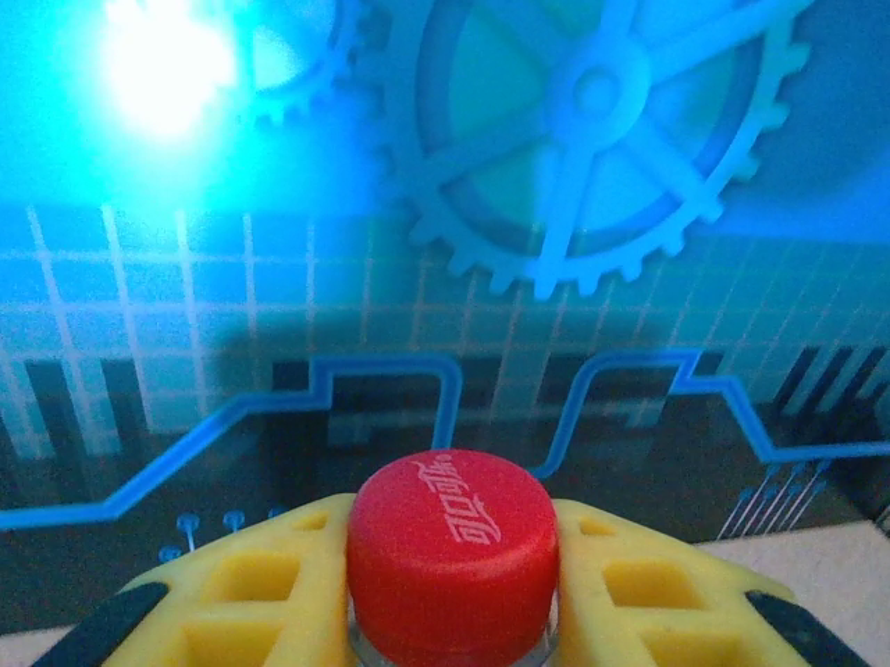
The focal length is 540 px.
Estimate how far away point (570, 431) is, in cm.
49.6
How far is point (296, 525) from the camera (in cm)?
8.0
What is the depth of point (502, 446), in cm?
48.6
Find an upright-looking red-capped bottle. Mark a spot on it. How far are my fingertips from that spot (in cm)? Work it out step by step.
Where the fingertips would meet: at (452, 531), depth ≈ 9.3 cm
Upright-looking red-capped bottle: at (452, 552), depth ≈ 7.2 cm
Forward = object depth - fingertip depth = 7.2 - 9.3 = -2.1 cm
Right of the fingertips ≈ 0.0 cm
Down from the fingertips ≈ -0.5 cm
Total distance = √(forward² + right² + down²) = √((-2.1)² + 0.0² + (-0.5)²) = 2.2 cm
